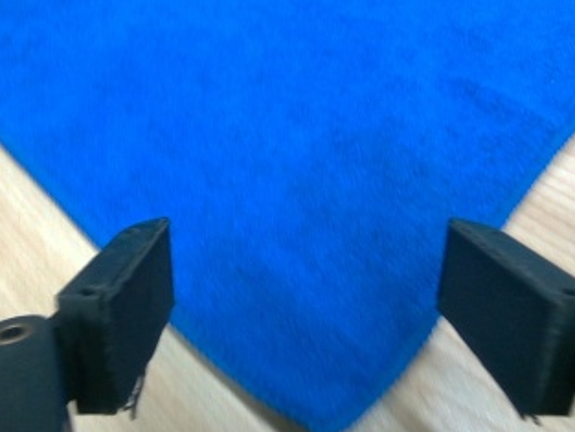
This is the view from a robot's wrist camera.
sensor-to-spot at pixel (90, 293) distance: 62mm.
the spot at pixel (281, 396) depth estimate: 113mm.
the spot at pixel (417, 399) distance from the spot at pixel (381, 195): 67mm.
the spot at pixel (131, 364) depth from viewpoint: 70mm.
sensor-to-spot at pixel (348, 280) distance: 130mm.
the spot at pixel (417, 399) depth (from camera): 115mm.
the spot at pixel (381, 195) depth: 145mm.
